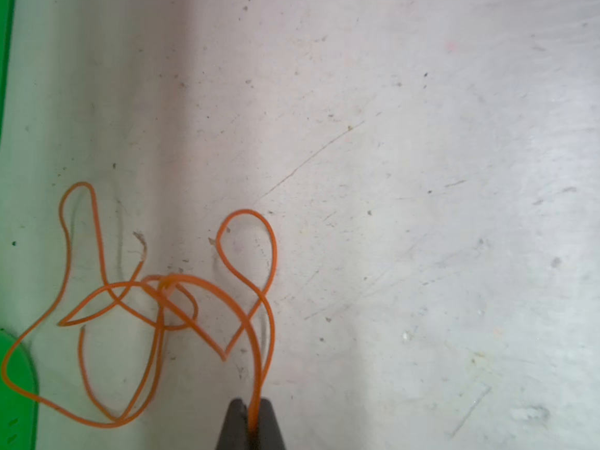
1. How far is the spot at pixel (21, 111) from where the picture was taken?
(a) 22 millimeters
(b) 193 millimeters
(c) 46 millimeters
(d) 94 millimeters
b
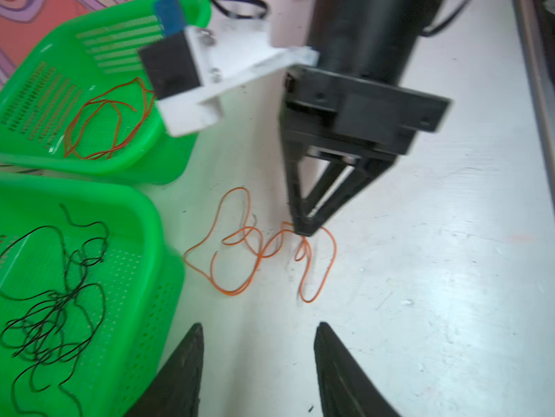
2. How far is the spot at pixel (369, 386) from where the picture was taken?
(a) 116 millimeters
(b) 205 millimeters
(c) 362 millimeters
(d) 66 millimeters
d
